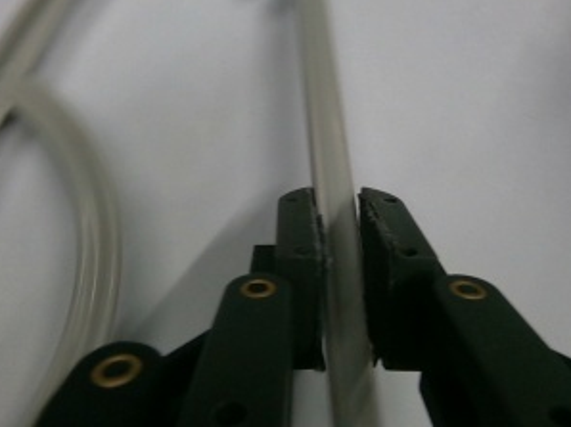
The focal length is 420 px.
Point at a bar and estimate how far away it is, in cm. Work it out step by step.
Pixel: (330, 159)
Edge pixels: (316, 199), (355, 195)
Size in the image = √((355 - 316)² + (199 - 195)²) = 39 px
Actual size ≈ 1.0 cm
Depth = focal length × actual size / size in the image = 420 × 1.0 / 39 = 10.8 cm
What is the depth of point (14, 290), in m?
0.091
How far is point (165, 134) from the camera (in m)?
0.133
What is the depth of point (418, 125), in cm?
15.2
